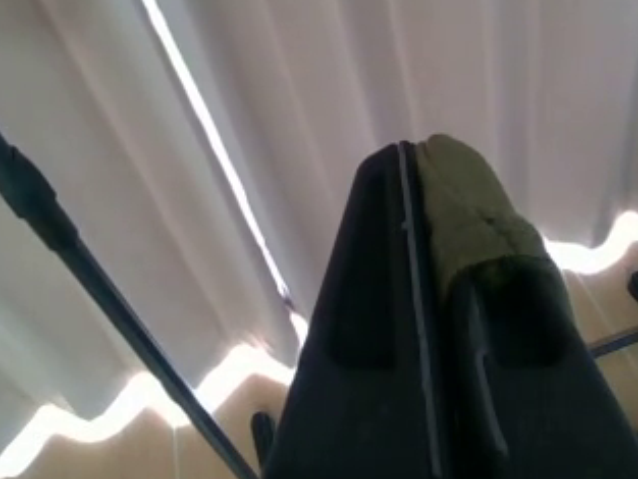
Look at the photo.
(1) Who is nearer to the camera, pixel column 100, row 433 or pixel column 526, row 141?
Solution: The nearer one is pixel column 526, row 141.
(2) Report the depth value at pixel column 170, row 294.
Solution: 107.1 cm, roughly.
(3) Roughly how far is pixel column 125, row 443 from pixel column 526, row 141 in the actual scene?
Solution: About 86.6 cm, straight-line.
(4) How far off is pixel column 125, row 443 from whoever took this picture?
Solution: Approximately 121.7 cm.
